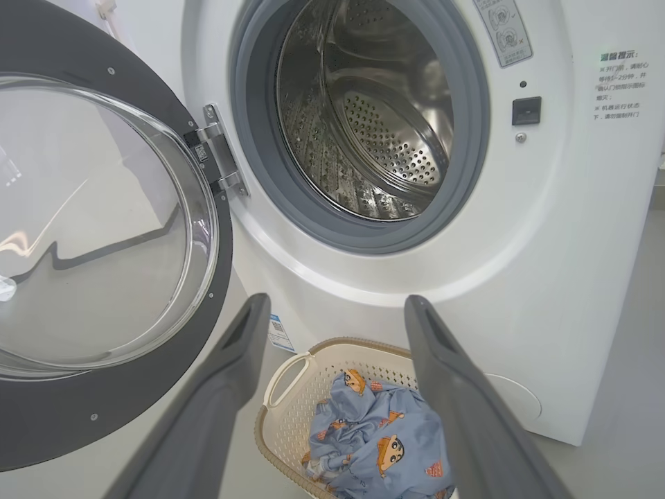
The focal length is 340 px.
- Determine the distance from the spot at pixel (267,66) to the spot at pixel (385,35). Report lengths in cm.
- Approximately 25.5 centimetres.
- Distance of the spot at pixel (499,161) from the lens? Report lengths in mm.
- 314 millimetres from the camera.
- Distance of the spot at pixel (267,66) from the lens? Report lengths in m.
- Roughly 0.432 metres from the viewpoint.
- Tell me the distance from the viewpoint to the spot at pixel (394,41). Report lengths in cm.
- About 57.2 centimetres.
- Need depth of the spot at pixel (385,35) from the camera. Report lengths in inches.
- Maybe 22.4 inches.
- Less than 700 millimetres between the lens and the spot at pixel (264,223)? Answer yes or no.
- Yes
